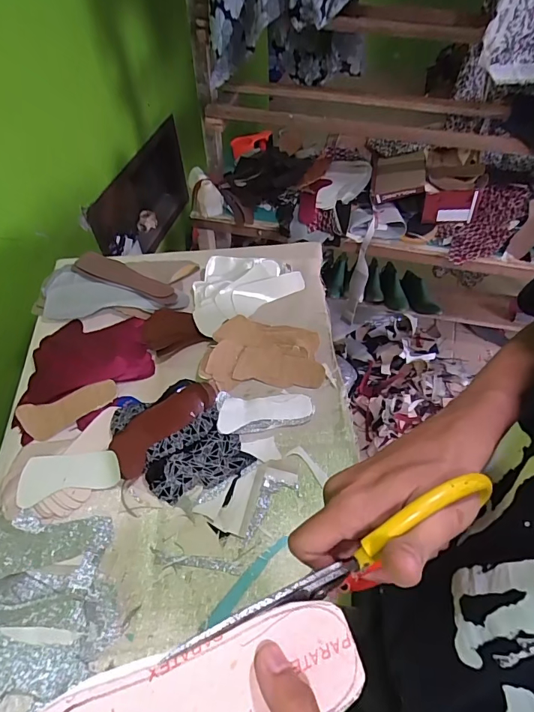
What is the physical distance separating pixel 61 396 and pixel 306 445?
1.442 feet

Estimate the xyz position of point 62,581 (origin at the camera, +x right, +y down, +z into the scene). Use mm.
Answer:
(-283, 314, 589)

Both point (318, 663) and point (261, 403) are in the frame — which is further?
point (261, 403)

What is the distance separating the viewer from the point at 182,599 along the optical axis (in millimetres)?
594

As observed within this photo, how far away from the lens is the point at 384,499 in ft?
0.822

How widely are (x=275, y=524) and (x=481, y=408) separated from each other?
0.427 m

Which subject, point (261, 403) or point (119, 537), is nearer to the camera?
point (119, 537)

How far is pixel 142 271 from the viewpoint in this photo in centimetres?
92.9

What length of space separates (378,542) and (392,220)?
3.800ft

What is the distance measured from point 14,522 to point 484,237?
4.076 feet

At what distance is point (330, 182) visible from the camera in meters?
1.213

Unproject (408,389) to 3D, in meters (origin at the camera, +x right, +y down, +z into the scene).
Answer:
(0.547, 0.129, 1.642)

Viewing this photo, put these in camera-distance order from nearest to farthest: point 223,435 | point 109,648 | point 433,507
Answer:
1. point 433,507
2. point 109,648
3. point 223,435

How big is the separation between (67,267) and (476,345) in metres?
1.536

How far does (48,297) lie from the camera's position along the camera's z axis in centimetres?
88.2

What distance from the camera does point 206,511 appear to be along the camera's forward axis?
2.146ft

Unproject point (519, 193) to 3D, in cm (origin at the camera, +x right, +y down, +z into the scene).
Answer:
(70.0, -45.0, 117.7)

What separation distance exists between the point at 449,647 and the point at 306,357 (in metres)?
0.562

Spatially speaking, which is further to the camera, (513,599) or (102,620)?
(102,620)

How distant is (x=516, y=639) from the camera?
0.221 meters

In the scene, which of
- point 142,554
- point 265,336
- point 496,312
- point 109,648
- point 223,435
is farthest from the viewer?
point 496,312

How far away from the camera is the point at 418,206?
1.268m

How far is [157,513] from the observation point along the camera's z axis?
0.656 metres
